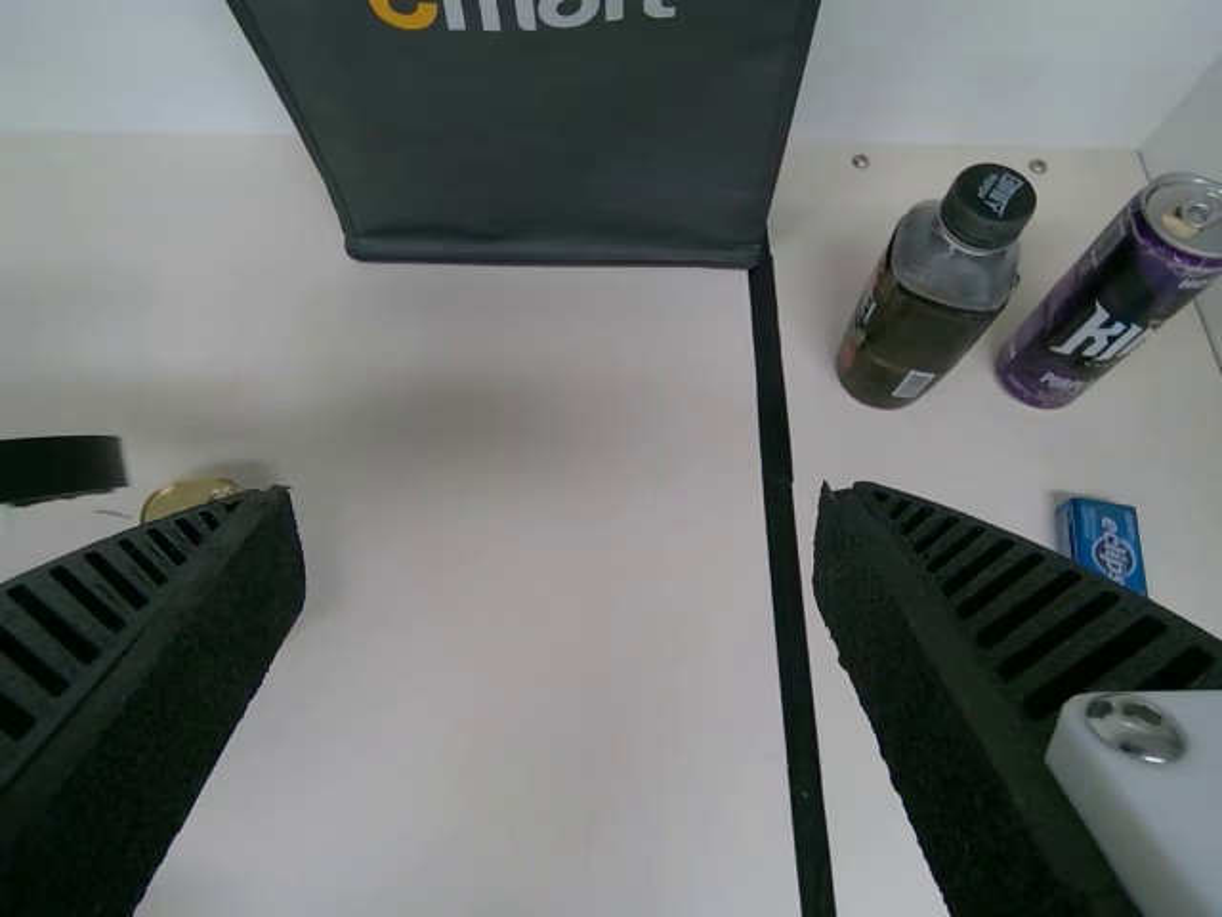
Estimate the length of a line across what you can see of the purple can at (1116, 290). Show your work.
True size ≈ 5.6 cm
Opposite edges: (1083, 257), (1156, 330)
Apparent size = √((1156 - 1083)² + (330 - 257)²) = 103 px
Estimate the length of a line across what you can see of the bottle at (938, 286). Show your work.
True size ≈ 6.5 cm
Opposite edges: (883, 258), (995, 315)
Apparent size = √((995 - 883)² + (315 - 258)²) = 126 px
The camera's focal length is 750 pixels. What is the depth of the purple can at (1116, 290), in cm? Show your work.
Distance = focal length · true size / apparent size = 750 · 5.6 / 103 = 40.8 cm
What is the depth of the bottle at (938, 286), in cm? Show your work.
Distance = focal length · true size / apparent size = 750 · 6.5 / 126 = 38.7 cm
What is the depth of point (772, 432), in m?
0.488
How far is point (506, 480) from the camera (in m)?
0.472
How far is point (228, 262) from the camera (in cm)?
54.0
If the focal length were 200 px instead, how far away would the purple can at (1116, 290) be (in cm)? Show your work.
Distance = focal length · true size / apparent size = 200 · 5.6 / 103 = 10.9 cm
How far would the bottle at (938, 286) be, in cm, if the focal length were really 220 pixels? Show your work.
Distance = focal length · true size / apparent size = 220 · 6.5 / 126 = 11.3 cm
